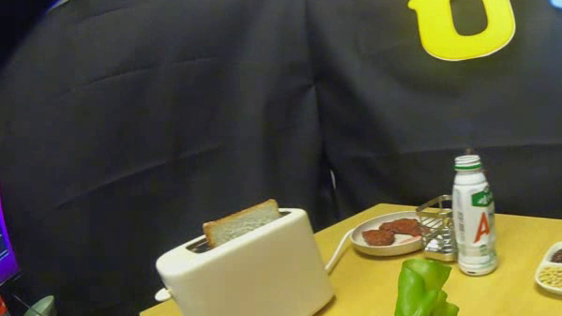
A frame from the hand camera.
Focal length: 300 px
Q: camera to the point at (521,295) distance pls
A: Roughly 0.244m.
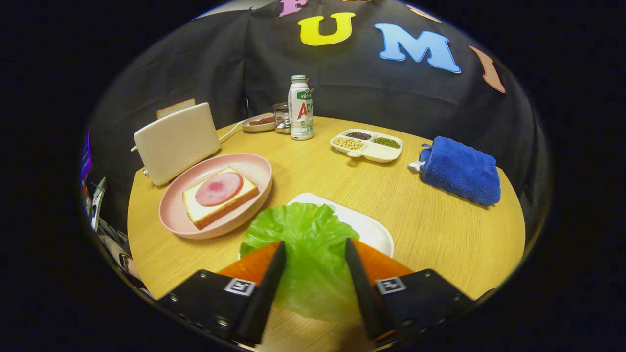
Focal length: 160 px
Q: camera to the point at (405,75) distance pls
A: Roughly 0.478m.
